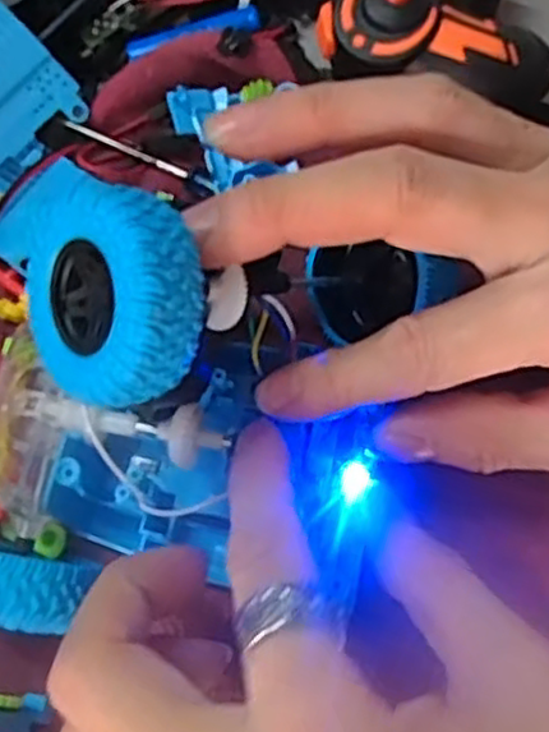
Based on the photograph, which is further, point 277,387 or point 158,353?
point 277,387

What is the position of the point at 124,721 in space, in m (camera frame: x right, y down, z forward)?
(-0.031, 0.074, 0.180)

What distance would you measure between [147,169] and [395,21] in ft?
0.322

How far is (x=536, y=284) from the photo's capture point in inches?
7.66

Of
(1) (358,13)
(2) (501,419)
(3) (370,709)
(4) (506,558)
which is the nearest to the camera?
(3) (370,709)

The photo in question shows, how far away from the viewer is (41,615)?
21.9cm

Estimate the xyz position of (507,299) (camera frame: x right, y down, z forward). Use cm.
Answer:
(5.4, -1.6, 19.8)

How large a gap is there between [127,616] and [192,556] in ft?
0.080

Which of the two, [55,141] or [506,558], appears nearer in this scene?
[506,558]

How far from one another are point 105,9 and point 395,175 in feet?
0.581

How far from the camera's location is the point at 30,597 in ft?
0.713

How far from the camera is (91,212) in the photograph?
0.174 meters

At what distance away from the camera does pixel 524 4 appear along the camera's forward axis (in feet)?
1.003

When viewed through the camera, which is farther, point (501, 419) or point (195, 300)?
point (501, 419)

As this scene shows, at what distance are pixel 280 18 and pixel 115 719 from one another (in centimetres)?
24.6

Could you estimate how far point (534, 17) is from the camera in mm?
304

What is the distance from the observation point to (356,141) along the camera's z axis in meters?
0.193

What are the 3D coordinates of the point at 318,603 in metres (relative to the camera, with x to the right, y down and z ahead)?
(0.009, 0.049, 0.178)

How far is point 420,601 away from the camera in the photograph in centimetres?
20.4

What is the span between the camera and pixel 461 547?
0.788ft

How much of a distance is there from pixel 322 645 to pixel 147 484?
94mm

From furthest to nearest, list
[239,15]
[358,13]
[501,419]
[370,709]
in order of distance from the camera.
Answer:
[239,15] > [358,13] > [501,419] > [370,709]

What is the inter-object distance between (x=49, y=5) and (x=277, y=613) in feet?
0.807
